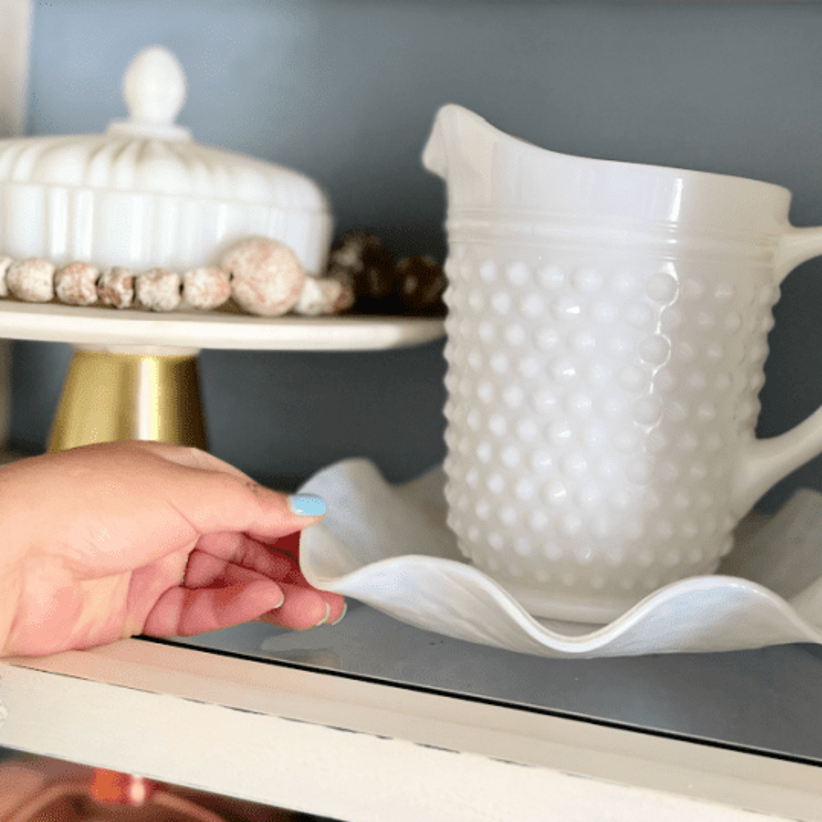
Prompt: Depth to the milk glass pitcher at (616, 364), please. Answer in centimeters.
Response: Depth: 47.7 centimeters.

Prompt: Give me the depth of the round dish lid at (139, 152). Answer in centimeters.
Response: The round dish lid at (139, 152) sits about 57.0 centimeters away.

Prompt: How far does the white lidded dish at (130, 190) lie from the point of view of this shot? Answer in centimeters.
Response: Roughly 54.9 centimeters.

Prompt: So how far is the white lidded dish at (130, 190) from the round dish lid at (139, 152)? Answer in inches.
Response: They're about 1.2 inches apart.

